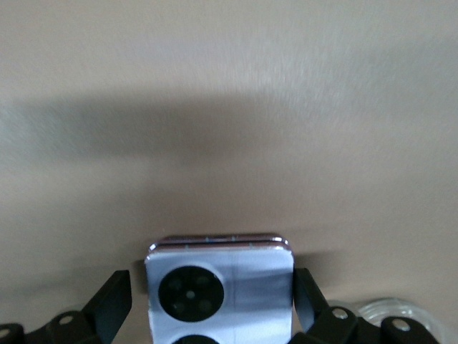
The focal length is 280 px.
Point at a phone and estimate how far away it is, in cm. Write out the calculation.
Pixel: (220, 283)
Edges: (148, 288), (292, 288)
Size in pixels = 292 - 148 = 144 px
True size ≈ 7.5 cm
Depth = focal length · true size / size in pixels = 280 · 7.5 / 144 = 14.6 cm
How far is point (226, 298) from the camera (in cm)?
14.5
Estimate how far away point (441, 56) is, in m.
0.132
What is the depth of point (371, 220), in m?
0.149
